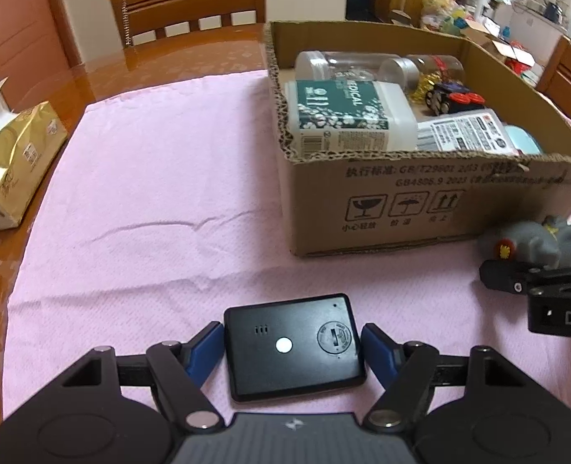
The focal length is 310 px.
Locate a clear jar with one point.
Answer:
(334, 64)

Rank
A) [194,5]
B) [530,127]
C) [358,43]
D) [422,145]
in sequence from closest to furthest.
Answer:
[422,145], [530,127], [358,43], [194,5]

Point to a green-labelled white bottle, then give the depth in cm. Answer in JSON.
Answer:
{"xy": [339, 113], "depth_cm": 17.7}

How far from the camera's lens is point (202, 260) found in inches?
7.27

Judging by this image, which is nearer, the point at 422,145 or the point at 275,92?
the point at 275,92

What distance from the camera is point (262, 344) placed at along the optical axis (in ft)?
0.454

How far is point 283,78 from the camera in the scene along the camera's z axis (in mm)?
300

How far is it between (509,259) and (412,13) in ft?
12.915

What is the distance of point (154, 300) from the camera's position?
0.556ft

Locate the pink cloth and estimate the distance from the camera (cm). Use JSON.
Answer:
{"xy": [151, 182], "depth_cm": 22.7}

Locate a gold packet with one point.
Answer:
(9, 166)

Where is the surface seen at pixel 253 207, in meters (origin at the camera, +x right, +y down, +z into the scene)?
(-0.022, -0.017, 0.208)

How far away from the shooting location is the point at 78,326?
158 mm

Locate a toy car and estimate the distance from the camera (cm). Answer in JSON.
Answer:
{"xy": [451, 98], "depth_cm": 22.4}

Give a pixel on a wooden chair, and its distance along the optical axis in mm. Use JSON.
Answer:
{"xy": [189, 7], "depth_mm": 589}

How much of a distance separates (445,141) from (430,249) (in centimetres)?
8.0

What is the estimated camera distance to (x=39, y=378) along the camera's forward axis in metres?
0.135

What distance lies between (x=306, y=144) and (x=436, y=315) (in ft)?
0.419

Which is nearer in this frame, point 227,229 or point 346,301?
point 346,301

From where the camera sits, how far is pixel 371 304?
16.6 cm

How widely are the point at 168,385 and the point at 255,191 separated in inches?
6.36

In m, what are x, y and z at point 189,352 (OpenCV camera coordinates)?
(-0.036, 0.044, 0.104)

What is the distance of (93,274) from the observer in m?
0.179
